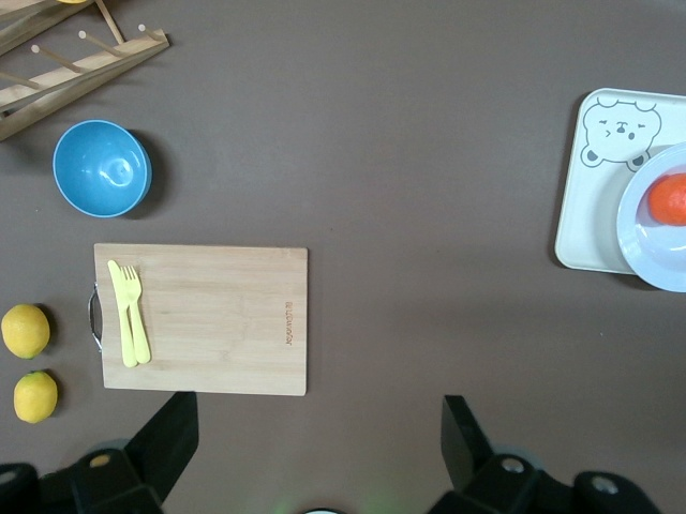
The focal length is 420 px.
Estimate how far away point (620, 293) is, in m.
0.648
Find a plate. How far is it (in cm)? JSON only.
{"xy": [654, 246], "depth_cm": 63.2}
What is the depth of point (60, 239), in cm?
64.3
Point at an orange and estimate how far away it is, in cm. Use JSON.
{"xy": [668, 192], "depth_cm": 57.6}
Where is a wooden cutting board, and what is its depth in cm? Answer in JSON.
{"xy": [225, 307], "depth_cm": 64.5}
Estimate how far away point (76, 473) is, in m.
0.099
